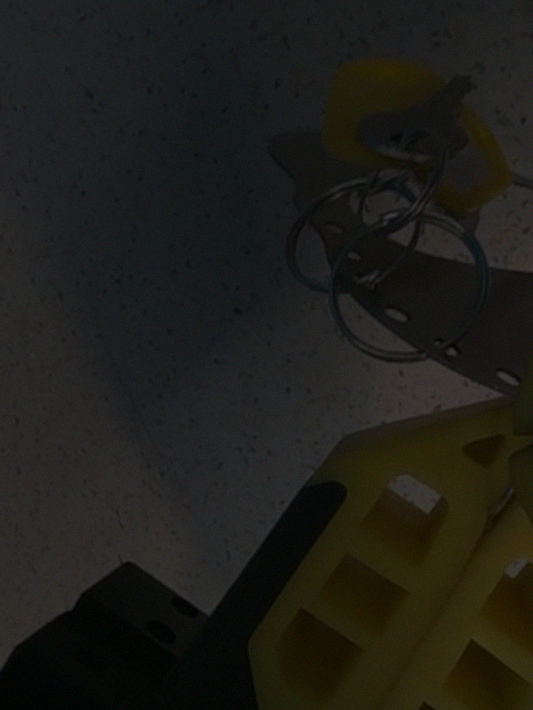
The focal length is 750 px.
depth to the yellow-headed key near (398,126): 127mm.
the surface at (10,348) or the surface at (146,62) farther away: The surface at (10,348).
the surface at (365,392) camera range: 308mm.
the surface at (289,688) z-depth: 95mm.
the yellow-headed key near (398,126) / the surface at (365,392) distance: 189mm.
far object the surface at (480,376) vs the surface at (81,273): The surface at (81,273).
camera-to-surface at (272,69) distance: 277mm.
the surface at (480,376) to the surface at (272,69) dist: 195mm.
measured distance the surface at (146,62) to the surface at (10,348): 169mm.
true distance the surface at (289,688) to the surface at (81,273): 285mm.
